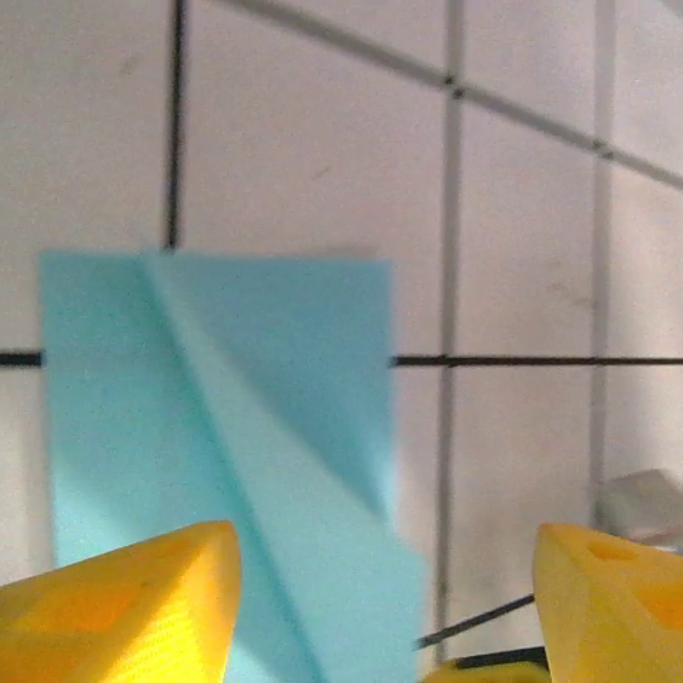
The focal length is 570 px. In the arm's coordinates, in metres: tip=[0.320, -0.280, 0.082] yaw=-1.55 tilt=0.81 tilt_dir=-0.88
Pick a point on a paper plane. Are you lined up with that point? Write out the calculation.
Paper plane: at (210, 399)
Going straight down, the gripper lands at: (208, 473)
Error right in the image ≈ 0.000 m
Error up in the image ≈ 0.020 m
Image right, in the arm's axes = (cos(yaw), sin(yaw)) = (cos(-1.55), sin(-1.55)) = (0.021, -1.000)
Image up, in the arm's axes = (-sin(yaw), cos(yaw)) = (1.000, 0.021)
Move = error right × image right + error up × image up = 0.000 × (0.021, -1.000) + 0.020 × (1.000, 0.021) = (0.020, 0.000) m
Goal = tip + move = (0.320, -0.280) + (0.020, 0.000) = (0.340, -0.280) m
Length of the move = √(0.020² + 0.000²) = 0.02000 m
Lined up (within 0.02 m)? 0.02000 ≥ 0.02, so no
